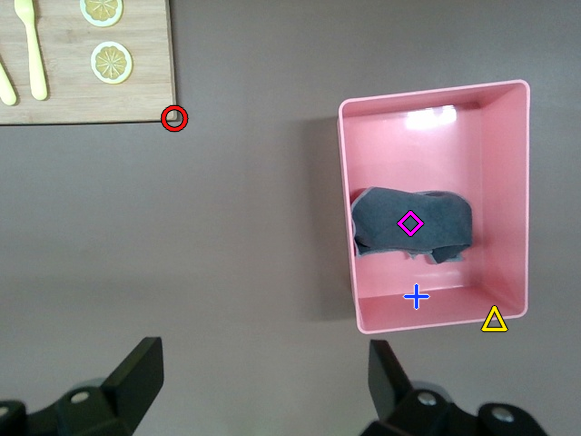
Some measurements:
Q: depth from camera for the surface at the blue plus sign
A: ~57.6 centimetres
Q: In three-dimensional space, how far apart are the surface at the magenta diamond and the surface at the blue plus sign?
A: ~13.3 centimetres
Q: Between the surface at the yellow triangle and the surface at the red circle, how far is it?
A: ~55.1 centimetres
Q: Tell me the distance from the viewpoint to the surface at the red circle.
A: ~53.4 centimetres
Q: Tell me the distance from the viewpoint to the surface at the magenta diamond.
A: ~52.7 centimetres
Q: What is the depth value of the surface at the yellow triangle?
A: ~49.2 centimetres
